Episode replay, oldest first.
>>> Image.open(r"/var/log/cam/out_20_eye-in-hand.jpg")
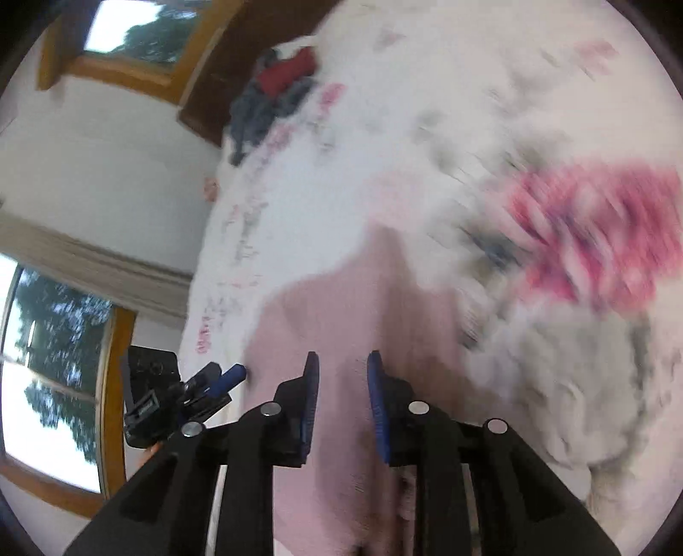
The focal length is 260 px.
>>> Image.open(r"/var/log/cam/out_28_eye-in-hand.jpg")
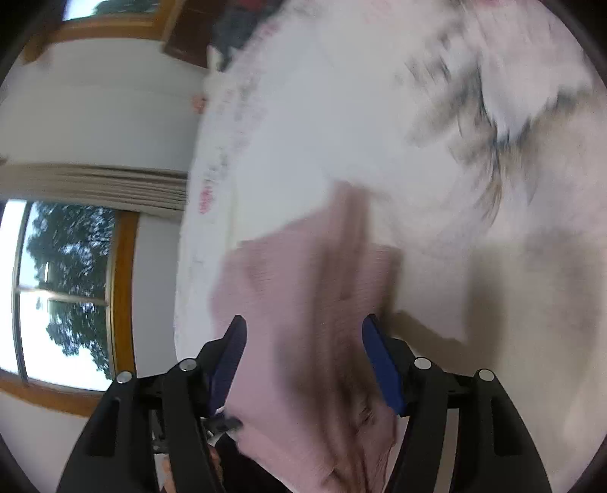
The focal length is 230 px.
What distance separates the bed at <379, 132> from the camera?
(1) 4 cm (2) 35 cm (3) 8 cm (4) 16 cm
4
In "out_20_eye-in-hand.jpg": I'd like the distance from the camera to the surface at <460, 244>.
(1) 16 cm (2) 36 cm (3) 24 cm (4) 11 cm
1
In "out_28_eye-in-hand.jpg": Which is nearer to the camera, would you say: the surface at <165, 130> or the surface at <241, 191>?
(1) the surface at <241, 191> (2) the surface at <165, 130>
1
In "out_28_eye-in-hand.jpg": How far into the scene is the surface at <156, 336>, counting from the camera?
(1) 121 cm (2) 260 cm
1
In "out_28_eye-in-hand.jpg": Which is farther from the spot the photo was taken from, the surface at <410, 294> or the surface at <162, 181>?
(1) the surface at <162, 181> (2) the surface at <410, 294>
1
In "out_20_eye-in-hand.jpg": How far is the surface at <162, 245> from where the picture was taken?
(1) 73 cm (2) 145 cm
2
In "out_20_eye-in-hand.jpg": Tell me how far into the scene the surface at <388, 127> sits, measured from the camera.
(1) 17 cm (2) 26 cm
2
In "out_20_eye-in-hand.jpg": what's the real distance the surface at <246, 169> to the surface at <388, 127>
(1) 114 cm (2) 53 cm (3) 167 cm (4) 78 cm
4
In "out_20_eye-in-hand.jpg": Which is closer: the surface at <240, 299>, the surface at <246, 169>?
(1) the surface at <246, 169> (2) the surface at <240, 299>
2
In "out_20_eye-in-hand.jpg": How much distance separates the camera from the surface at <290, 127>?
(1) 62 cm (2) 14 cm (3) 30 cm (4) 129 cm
1
